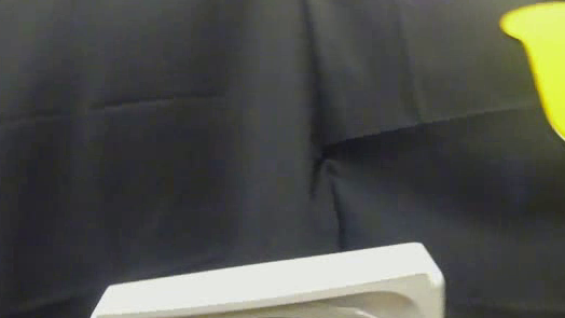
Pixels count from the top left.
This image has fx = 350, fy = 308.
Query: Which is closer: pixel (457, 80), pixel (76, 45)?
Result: pixel (457, 80)
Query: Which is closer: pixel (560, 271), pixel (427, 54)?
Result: pixel (560, 271)
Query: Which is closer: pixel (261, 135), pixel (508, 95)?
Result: pixel (508, 95)
